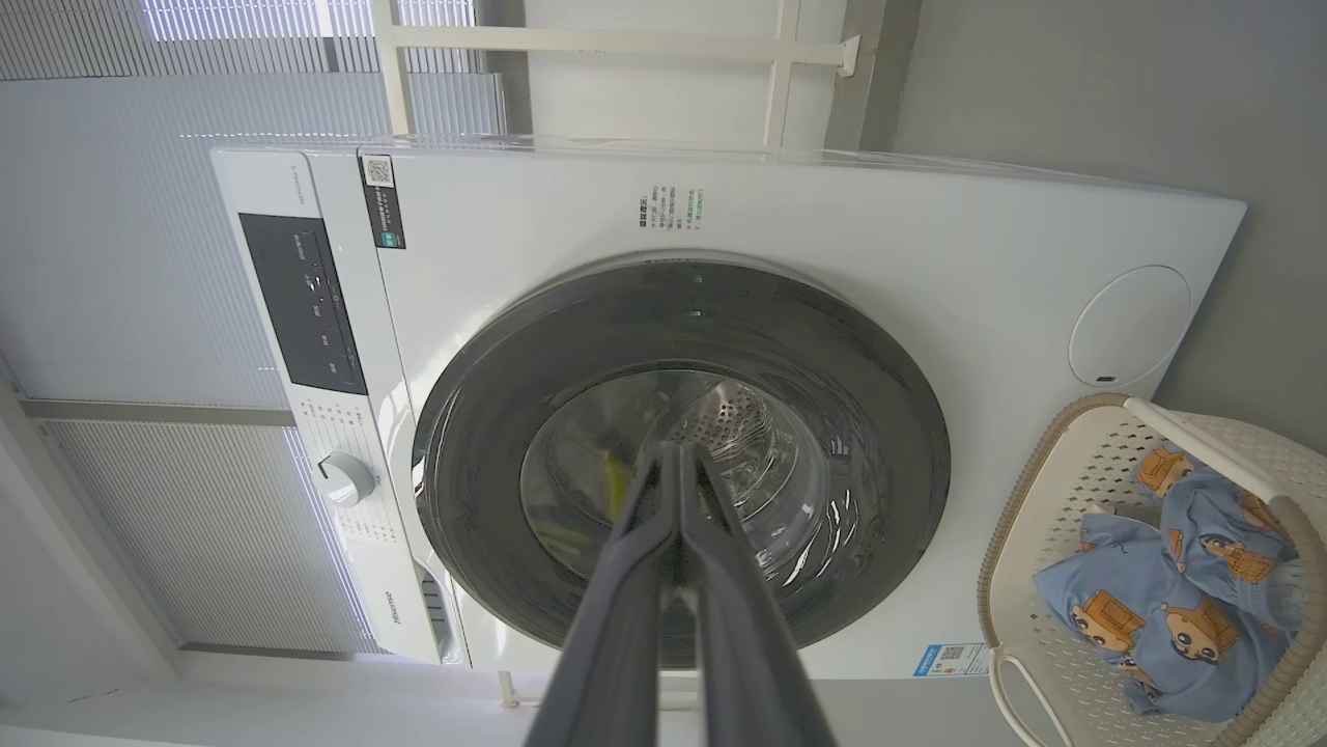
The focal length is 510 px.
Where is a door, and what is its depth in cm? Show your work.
Location: (476, 414)
Edge pixels: (425, 451), (949, 453)
Apparent size = sqrt((949 - 425)**2 + (453 - 451)**2) = 524 px
Physical size ~ 42.5 cm
Depth = focal length * physical size / apparent size = 510 * 42.5 / 524 = 41.4 cm
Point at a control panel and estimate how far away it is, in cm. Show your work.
Location: (301, 301)
Edge pixels: (280, 216), (328, 389)
Apparent size = sqrt((328 - 280)**2 + (389 - 216)**2) = 180 px
Physical size ~ 14.6 cm
Depth = focal length * physical size / apparent size = 510 * 14.6 / 180 = 41.4 cm
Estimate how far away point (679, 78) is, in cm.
113.4
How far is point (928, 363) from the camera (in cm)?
42.0
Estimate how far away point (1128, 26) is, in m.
0.484
